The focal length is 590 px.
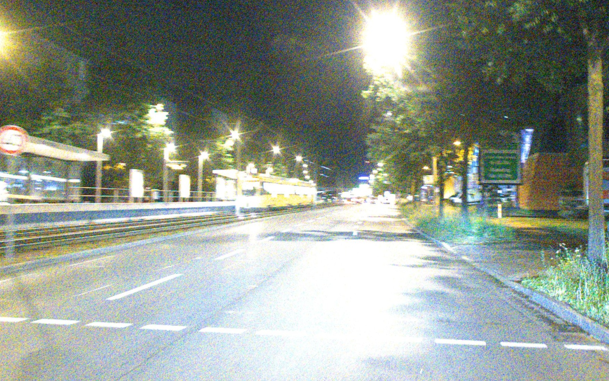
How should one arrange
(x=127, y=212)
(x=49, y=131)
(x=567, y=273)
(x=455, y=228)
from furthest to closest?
(x=49, y=131)
(x=127, y=212)
(x=455, y=228)
(x=567, y=273)

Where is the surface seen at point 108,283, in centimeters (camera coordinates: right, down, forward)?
(-343, 155, 1049)

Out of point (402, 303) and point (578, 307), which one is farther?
point (402, 303)

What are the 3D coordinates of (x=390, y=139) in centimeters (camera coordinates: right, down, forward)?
(767, -435, 5289)

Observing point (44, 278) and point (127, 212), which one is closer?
point (44, 278)

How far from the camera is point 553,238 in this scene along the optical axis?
22.2 meters

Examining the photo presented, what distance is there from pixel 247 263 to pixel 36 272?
460cm

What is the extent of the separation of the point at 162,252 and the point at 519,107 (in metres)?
14.3

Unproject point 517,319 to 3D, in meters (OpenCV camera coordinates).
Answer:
(2.88, 1.66, 7.94)

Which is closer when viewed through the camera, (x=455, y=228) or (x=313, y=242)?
(x=313, y=242)

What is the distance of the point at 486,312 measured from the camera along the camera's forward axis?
846cm

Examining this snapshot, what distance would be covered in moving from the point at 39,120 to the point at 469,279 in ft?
157

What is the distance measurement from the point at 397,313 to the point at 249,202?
5110 cm

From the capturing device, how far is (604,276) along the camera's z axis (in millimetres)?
9559

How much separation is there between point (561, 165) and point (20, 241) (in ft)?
156

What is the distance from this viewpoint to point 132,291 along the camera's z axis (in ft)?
31.6

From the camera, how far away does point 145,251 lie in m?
16.3

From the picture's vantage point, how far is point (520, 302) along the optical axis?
367 inches

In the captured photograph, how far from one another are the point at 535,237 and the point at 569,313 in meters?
15.3

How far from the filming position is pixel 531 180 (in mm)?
54642

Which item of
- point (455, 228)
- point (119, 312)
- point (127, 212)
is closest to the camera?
point (119, 312)

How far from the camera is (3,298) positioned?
8.88 m

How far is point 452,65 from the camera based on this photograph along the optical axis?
76.4ft
